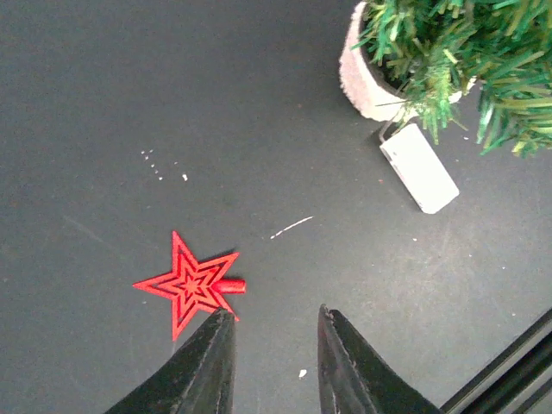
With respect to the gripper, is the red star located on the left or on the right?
Left
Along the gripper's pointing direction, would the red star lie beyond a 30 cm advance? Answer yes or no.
No
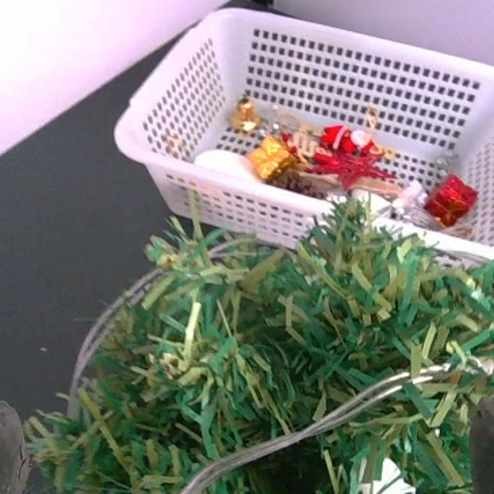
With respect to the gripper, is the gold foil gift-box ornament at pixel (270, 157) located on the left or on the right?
Right
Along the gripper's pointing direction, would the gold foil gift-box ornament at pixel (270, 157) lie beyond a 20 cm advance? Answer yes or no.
Yes
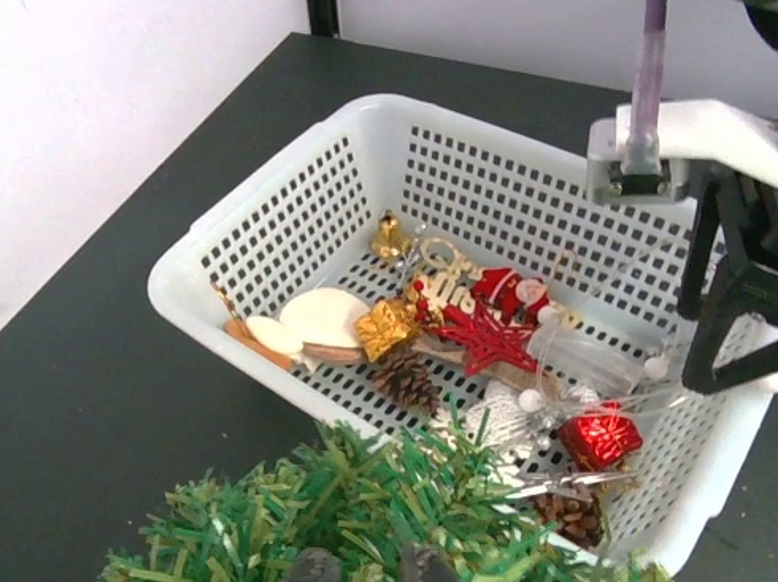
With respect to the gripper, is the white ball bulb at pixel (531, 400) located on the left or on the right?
Right
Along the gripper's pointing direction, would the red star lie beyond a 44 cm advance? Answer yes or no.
No
